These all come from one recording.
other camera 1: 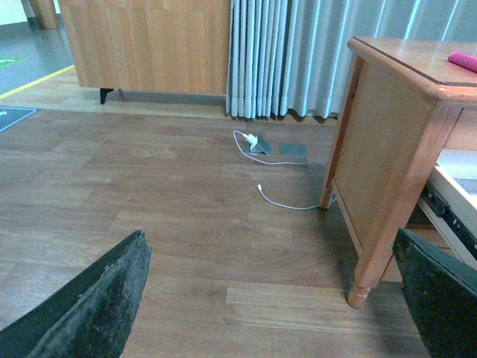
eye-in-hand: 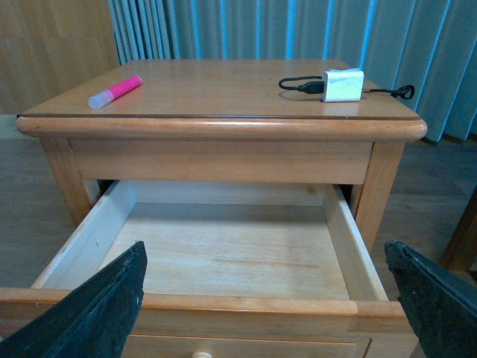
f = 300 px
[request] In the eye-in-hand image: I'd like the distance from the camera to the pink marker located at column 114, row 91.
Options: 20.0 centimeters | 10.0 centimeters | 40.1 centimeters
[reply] 40.1 centimeters
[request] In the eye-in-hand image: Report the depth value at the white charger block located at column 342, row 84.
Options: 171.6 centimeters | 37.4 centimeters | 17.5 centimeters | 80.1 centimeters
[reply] 37.4 centimeters
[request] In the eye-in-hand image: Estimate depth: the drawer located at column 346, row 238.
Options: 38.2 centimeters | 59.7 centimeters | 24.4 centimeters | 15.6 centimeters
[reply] 38.2 centimeters
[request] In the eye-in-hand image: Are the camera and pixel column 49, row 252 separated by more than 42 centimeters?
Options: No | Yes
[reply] Yes
